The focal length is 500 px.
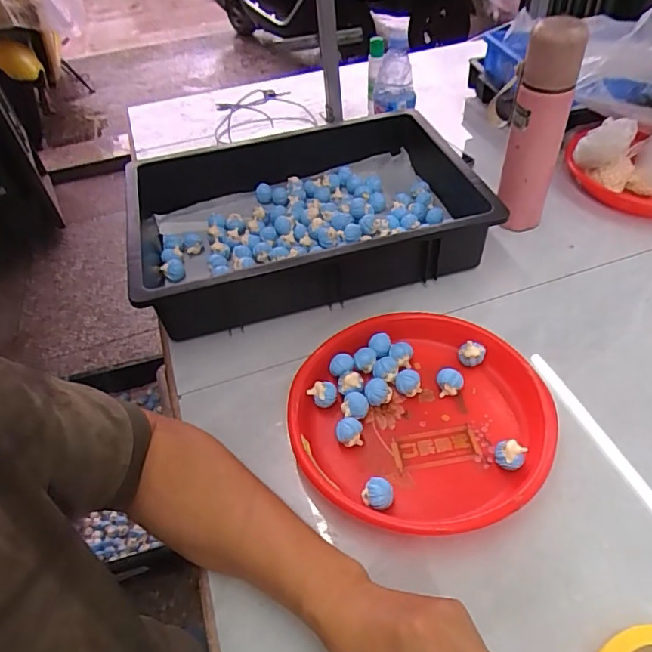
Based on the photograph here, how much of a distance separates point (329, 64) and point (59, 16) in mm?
1954

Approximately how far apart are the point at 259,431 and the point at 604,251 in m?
0.516

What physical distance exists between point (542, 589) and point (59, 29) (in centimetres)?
283.1

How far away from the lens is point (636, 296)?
604 mm

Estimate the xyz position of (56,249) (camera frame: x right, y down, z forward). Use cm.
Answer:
(-100.3, -28.1, 191.7)

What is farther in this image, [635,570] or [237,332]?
[237,332]

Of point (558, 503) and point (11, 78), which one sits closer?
point (558, 503)

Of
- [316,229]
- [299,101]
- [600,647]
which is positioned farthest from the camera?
[299,101]

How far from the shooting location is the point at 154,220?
744 mm

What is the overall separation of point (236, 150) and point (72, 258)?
138.1 centimetres

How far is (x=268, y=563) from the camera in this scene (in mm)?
363

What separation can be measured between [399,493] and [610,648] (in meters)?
0.195

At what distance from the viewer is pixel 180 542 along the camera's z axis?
15.87 inches

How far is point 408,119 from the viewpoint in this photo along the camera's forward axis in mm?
768

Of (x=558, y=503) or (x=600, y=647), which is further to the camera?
(x=558, y=503)

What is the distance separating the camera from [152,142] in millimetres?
976

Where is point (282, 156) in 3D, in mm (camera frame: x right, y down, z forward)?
(-64, -256, 769)

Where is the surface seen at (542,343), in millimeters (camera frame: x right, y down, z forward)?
(253, 21, 571)

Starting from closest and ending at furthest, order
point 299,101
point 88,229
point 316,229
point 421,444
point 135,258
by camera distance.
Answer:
point 421,444 → point 135,258 → point 316,229 → point 299,101 → point 88,229

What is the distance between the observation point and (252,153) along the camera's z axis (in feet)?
2.526

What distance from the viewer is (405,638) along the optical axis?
28.3 cm

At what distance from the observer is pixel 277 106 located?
3.328 feet

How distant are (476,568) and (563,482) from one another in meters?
0.116
